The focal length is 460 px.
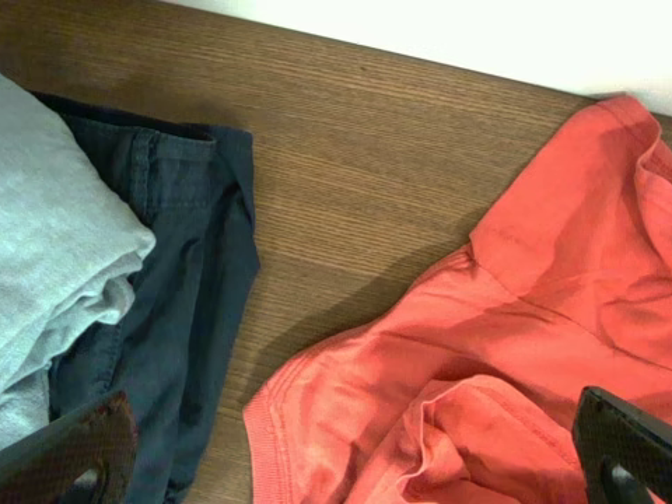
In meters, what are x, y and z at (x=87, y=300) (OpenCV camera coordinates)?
(-0.115, 0.022, 0.216)

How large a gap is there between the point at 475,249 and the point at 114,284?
0.653 ft

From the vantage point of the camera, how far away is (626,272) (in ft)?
0.910

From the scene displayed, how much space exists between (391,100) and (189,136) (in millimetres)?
129

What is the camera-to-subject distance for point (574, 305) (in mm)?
273

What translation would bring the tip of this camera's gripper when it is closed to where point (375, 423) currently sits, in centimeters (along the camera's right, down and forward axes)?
(2.0, 6.8, 17.4)

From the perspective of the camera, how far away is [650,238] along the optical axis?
271 millimetres

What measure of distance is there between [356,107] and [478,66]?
86 millimetres

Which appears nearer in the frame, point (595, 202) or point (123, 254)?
point (123, 254)

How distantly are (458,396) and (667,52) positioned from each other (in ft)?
0.754

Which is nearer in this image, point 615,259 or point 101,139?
point 101,139

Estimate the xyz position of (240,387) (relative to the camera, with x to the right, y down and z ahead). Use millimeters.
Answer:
(-58, 82, 278)

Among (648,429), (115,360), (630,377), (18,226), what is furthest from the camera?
(630,377)

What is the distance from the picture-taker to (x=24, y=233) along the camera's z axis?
0.663ft

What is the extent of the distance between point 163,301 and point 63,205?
69 mm

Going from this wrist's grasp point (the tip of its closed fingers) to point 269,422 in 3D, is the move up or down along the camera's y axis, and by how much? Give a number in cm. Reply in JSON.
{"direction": "down", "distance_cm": 6.6}

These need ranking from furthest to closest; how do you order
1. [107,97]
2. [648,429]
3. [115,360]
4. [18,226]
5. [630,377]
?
1. [107,97]
2. [630,377]
3. [115,360]
4. [18,226]
5. [648,429]

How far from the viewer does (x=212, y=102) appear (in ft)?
0.977

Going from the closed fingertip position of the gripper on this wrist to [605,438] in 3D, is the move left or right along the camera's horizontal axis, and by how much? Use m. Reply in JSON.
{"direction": "right", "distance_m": 0.046}

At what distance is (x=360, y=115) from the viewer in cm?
29.7

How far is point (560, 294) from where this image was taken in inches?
10.82

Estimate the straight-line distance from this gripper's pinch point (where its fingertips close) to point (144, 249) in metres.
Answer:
0.177

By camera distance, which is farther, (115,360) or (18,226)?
(115,360)

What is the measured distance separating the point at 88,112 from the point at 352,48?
0.547ft

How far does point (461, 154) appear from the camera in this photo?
293mm

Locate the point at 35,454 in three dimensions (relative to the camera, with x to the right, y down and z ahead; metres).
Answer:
(-0.045, 0.030, 0.070)

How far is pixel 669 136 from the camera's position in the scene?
29.5 cm
